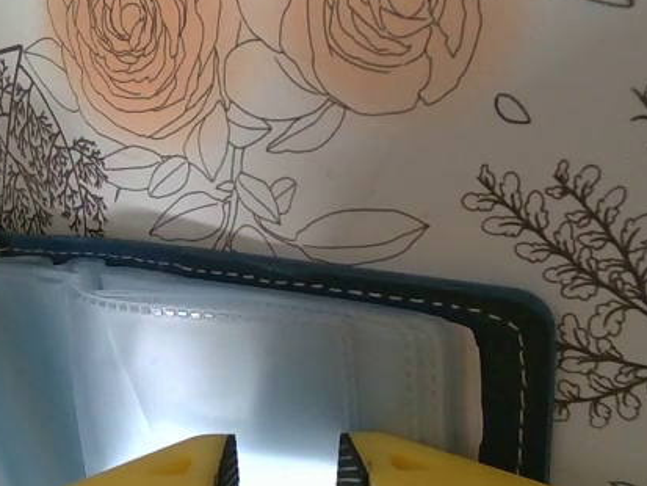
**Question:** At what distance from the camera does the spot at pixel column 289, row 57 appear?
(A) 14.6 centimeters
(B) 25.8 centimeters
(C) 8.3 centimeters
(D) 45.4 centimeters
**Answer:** C

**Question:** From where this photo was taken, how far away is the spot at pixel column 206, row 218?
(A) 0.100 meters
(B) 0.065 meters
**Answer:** A

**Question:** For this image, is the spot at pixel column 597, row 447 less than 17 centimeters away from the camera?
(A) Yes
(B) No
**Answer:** A

